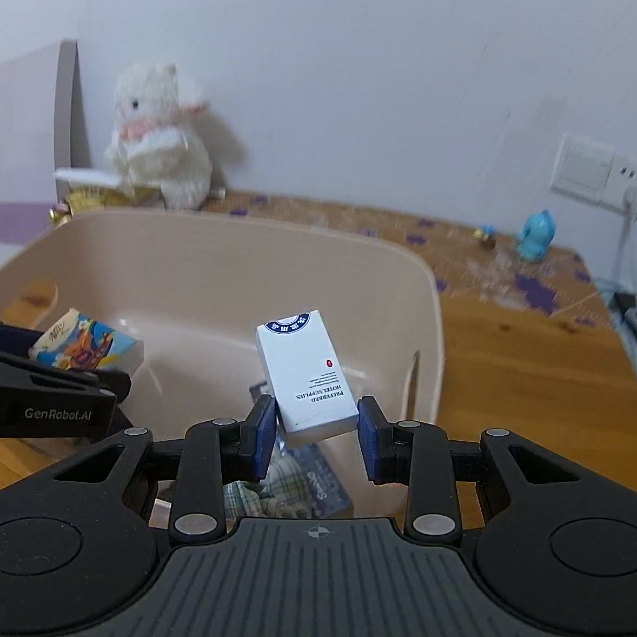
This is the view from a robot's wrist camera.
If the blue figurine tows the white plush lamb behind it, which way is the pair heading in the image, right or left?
Right

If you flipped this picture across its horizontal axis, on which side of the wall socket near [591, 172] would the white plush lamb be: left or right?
Left

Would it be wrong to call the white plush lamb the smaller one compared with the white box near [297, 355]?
Yes

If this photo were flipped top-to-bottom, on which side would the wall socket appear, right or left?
Right

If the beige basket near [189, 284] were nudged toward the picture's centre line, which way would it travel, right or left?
Right

